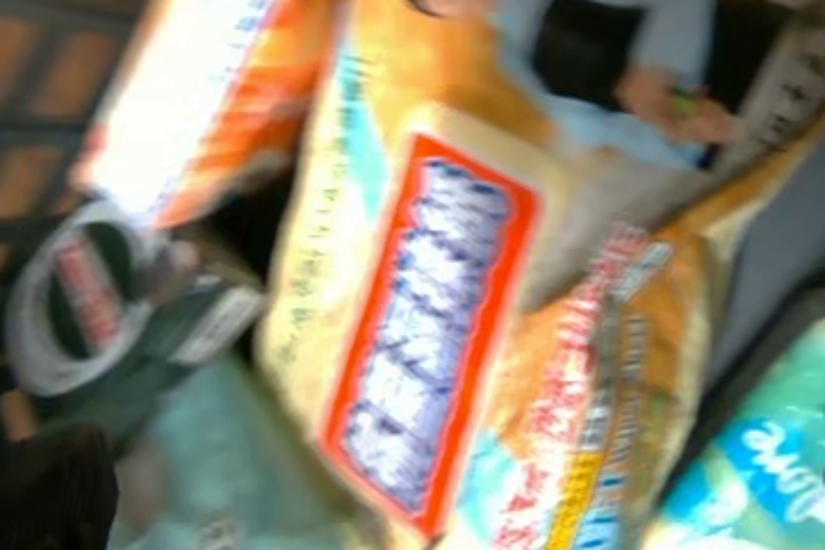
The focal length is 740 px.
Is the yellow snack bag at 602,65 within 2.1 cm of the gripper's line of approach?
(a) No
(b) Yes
(a) No
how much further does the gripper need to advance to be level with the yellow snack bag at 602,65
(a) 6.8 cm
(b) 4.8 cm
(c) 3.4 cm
(a) 6.8 cm
